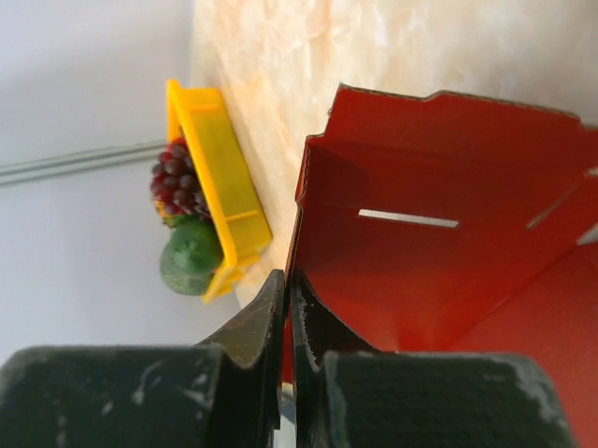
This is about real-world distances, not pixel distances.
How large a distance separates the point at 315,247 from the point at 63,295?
0.701m

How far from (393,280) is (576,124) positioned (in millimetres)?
93

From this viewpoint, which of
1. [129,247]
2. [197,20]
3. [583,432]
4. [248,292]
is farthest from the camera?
[129,247]

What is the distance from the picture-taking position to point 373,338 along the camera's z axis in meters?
0.207

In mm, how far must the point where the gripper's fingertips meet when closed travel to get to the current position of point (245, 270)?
437

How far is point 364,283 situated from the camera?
0.175 metres

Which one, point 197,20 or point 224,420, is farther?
point 197,20

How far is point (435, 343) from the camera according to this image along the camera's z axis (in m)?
0.209

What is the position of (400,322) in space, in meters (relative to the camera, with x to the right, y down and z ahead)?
(0.055, 0.052, 0.198)

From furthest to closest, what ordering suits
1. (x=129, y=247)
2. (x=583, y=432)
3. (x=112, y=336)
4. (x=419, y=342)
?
(x=129, y=247)
(x=112, y=336)
(x=419, y=342)
(x=583, y=432)

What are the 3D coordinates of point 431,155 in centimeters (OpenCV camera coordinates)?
(4.3, -2.3, 11.9)

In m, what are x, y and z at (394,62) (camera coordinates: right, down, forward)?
(0.051, -0.087, 0.192)

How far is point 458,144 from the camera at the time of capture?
0.116 metres

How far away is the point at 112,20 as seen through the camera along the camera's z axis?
1.545 feet

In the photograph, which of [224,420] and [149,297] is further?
[149,297]

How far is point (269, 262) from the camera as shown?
1.571 ft

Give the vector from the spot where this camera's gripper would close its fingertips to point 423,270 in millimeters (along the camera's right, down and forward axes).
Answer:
(61, 0, 20)

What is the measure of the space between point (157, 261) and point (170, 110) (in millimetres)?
357

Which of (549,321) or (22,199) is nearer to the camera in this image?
(549,321)

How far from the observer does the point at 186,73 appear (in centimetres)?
61.3

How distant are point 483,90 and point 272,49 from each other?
0.700 feet

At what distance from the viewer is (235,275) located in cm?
57.8

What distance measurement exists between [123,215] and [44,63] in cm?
32.4

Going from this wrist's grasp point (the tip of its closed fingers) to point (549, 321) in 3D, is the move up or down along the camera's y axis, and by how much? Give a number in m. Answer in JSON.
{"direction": "down", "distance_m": 0.020}

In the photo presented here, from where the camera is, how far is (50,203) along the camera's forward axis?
0.712m

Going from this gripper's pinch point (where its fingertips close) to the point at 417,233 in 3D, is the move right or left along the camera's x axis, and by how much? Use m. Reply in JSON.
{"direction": "right", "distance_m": 0.053}

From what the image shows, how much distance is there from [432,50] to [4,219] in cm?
80.2
